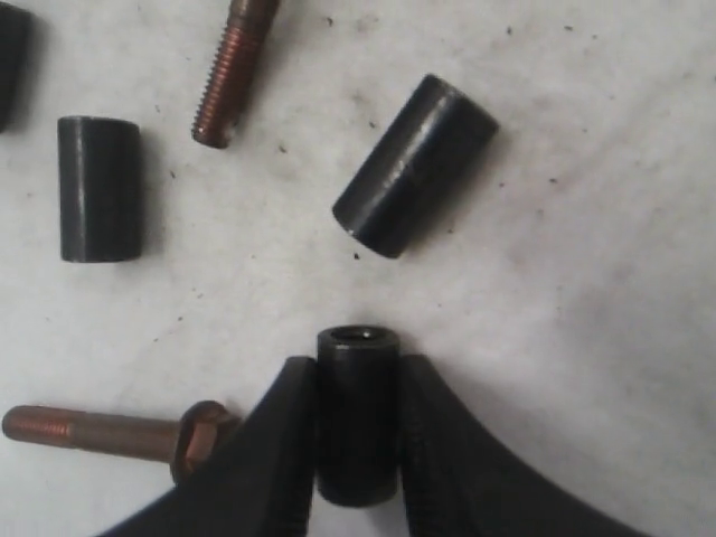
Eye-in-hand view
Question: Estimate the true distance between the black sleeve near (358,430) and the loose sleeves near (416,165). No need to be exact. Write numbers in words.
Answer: Five centimetres

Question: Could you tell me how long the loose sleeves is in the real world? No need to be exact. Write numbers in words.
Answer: Three centimetres

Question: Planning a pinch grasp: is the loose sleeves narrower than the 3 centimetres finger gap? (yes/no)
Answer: Yes

